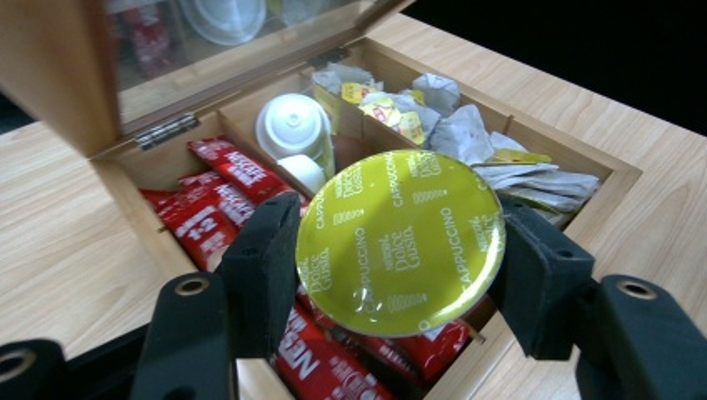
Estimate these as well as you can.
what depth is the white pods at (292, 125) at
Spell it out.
Twenty-four centimetres.
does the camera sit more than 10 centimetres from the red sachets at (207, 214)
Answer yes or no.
Yes.
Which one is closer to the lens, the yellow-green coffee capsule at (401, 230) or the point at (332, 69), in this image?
The yellow-green coffee capsule at (401, 230).
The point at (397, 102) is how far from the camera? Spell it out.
Twenty-seven centimetres.
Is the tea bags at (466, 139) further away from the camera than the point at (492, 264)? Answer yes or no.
Yes.
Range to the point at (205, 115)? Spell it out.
Twenty-four centimetres.
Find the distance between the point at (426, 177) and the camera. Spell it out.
Eight centimetres.
